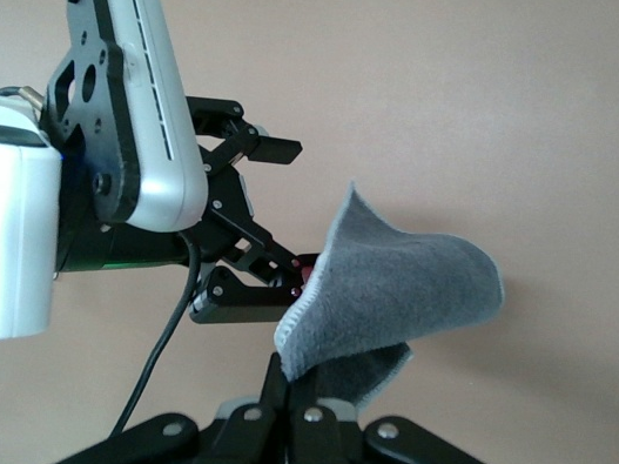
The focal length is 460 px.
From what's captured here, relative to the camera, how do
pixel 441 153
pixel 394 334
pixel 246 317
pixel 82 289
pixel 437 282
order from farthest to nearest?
pixel 82 289
pixel 441 153
pixel 246 317
pixel 437 282
pixel 394 334

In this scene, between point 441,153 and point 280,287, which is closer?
point 280,287

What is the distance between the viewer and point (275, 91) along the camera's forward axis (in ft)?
2.046

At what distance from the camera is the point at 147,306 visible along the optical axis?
0.748 m

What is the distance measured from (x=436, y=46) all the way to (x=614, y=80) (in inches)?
7.58

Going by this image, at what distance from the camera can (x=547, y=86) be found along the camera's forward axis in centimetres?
47.4

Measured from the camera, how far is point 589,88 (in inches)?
17.99

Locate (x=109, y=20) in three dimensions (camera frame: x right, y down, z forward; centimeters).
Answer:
(-9.0, -9.5, 20.3)

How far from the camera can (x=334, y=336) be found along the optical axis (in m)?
0.153

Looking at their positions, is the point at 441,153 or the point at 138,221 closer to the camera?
the point at 138,221

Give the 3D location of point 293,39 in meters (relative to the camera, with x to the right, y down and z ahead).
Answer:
(-0.022, -0.262, 0.609)

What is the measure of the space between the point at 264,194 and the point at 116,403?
0.457 m

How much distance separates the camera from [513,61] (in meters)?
0.488

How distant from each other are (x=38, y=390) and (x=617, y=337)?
95.0 cm

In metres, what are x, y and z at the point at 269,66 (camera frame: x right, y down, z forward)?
(-0.055, -0.231, 0.627)

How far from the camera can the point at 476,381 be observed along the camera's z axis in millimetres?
523

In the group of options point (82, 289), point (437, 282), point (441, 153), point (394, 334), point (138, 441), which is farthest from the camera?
point (82, 289)

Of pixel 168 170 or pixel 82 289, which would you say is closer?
pixel 168 170

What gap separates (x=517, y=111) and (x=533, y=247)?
0.152 meters

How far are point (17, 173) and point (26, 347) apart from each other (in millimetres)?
873

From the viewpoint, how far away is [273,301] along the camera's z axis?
0.272 metres

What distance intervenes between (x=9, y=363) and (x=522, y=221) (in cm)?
96.2

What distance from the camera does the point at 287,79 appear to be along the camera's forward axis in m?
0.615
